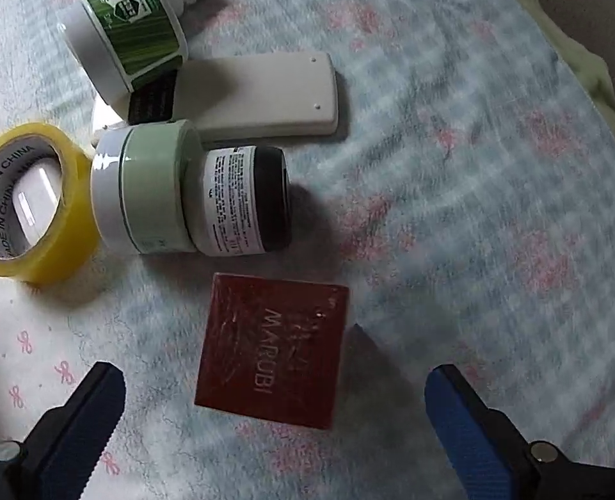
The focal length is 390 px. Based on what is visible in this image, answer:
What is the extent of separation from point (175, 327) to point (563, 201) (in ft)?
0.68

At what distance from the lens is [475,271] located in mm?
173

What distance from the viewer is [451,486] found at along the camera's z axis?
151 mm

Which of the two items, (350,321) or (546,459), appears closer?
(546,459)

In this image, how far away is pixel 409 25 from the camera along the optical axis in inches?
7.97

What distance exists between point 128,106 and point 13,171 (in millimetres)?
77

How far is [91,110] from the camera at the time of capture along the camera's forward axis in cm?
18.9

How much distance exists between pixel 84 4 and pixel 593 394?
0.33 meters

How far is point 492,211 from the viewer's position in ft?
0.59

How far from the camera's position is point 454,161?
186 millimetres

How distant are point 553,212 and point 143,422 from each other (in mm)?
230

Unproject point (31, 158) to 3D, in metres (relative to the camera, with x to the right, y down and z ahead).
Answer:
(-0.149, -0.052, 0.172)

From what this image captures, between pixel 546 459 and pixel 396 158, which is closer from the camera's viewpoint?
pixel 546 459

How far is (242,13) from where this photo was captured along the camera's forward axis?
202 mm

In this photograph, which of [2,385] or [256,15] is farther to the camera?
[256,15]

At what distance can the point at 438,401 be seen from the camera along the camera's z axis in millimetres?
101

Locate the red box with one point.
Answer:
(272, 352)

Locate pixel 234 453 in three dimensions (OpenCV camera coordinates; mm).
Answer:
(-31, 91, 156)
